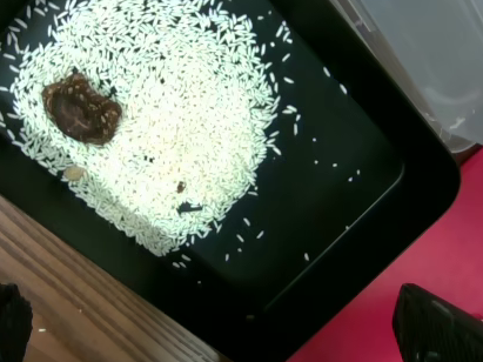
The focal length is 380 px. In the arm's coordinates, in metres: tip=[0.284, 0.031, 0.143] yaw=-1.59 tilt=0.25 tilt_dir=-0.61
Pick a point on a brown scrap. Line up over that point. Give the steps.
Brown scrap: at (85, 114)
Going straight down, the gripper lands at: (177, 164)
Error right in the picture: about -0.051 m
Error up in the picture: about 0.034 m
Picture right, in the arm's axes = (cos(yaw), sin(yaw)) = (cos(-1.59), sin(-1.59)) = (-0.019, -1.000)
Picture up, in the arm's axes = (-sin(yaw), cos(yaw)) = (1.000, -0.019)
Move = error right * picture right + error up * picture up = -0.051 * (-0.019, -1.000) + 0.034 * (1.000, -0.019) = (0.035, 0.050) m
Target = tip + move = (0.284, 0.031) + (0.035, 0.050) = (0.319, 0.081) m
Distance to move = sqrt(0.035^2 + 0.050^2) = 0.061 m
Already lined up (within 0.02 m)? 0.061 >= 0.02, so no
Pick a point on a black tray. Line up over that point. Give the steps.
Black tray: at (343, 214)
Going straight down, the gripper lands at: (177, 164)
Error right in the picture: about 0.117 m
Error up in the picture: about -0.040 m
Picture right, in the arm's axes = (cos(yaw), sin(yaw)) = (cos(-1.59), sin(-1.59)) = (-0.019, -1.000)
Picture up, in the arm's axes = (-sin(yaw), cos(yaw)) = (1.000, -0.019)
Move = error right * picture right + error up * picture up = 0.117 * (-0.019, -1.000) + (-0.040) * (1.000, -0.019) = (-0.042, -0.116) m
Target = tip + move = (0.284, 0.031) + (-0.042, -0.116) = (0.242, -0.085) m
Distance to move = sqrt((-0.042)^2 + (-0.116)^2) = 0.123 m
Already lined up (within 0.02 m)? 0.123 >= 0.02, so no
